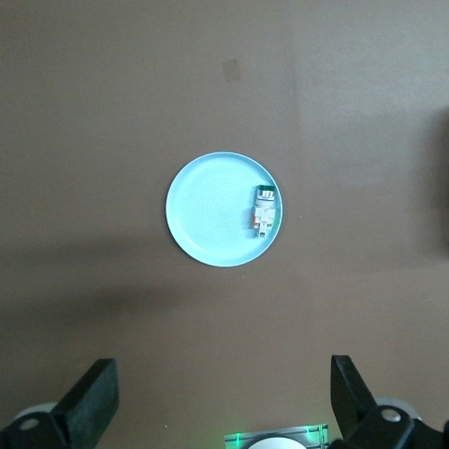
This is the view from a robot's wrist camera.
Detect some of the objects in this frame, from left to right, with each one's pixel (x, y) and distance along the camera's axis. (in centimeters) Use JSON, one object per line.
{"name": "light blue plate", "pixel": [210, 202], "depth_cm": 58.6}
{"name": "small white electronic component", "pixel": [264, 216], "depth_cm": 56.0}

